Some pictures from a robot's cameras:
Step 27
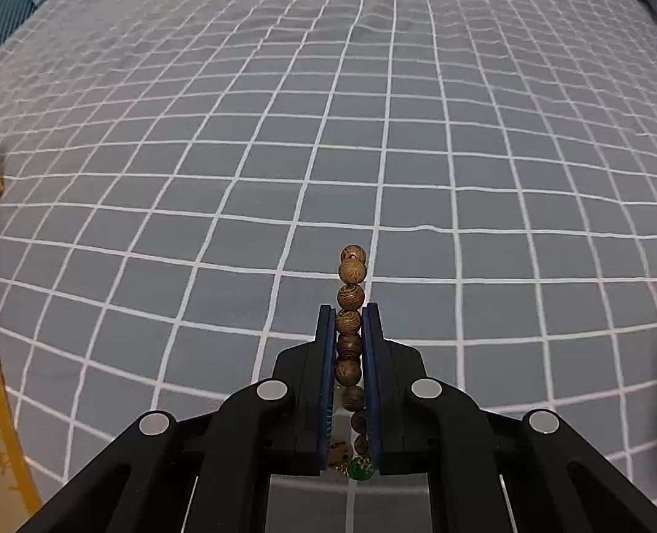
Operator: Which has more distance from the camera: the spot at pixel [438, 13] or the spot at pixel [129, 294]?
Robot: the spot at pixel [438, 13]
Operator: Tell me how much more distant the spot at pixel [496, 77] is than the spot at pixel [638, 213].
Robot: 0.105 meters
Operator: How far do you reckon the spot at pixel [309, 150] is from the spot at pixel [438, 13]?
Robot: 0.338 meters
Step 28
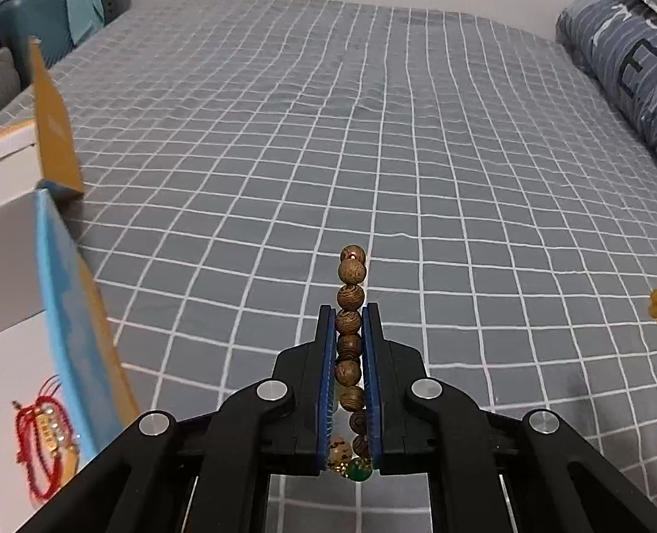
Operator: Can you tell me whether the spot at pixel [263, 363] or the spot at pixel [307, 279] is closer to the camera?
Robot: the spot at pixel [263, 363]
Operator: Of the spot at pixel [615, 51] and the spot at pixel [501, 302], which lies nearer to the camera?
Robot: the spot at pixel [501, 302]
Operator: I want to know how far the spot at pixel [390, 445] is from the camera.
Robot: 0.065 meters
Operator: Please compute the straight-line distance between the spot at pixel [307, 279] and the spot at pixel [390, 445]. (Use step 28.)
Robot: 0.270 meters
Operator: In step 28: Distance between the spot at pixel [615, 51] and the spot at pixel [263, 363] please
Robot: 1.001 meters
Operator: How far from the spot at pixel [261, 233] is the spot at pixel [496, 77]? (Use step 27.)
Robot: 0.295 meters
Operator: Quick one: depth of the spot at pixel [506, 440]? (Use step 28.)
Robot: 0.065 meters
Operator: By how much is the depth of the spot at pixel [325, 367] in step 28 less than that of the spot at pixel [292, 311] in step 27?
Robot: 0.108 meters
